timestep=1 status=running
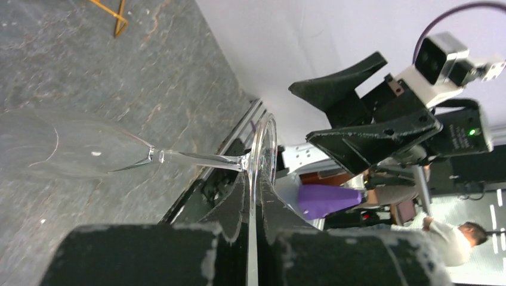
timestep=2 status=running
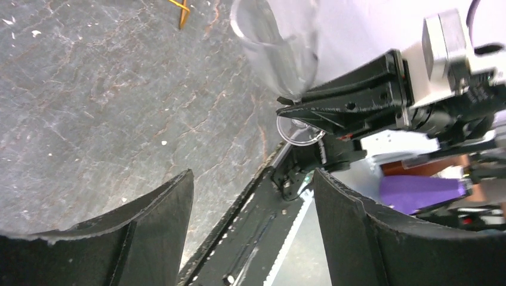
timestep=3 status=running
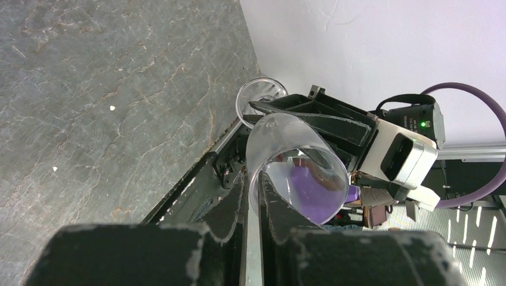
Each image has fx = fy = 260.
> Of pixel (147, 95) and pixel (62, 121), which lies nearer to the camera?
pixel (62, 121)
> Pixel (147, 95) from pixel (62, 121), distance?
about 12.3 centimeters
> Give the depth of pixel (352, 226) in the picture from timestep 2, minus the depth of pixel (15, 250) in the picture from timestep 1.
-19.6 centimeters
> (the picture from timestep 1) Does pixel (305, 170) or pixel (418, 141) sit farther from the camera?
pixel (305, 170)
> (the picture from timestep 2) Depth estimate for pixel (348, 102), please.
about 26.4 centimeters
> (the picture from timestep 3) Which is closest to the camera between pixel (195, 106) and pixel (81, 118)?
pixel (81, 118)
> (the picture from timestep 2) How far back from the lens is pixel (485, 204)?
about 121.6 centimeters
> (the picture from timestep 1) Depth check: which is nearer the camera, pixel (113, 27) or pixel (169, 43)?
pixel (113, 27)
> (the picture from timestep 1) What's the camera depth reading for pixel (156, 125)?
about 47.9 centimeters
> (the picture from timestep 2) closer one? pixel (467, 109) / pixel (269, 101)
pixel (467, 109)
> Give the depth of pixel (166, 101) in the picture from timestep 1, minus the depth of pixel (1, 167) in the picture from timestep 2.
24.7 centimeters
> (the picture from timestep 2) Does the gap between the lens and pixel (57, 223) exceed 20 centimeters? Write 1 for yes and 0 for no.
1
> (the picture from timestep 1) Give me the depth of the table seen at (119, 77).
about 43.7 centimeters
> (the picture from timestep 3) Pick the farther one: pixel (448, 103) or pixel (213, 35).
pixel (448, 103)
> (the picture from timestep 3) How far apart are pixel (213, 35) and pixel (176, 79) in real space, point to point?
about 16.4 centimeters
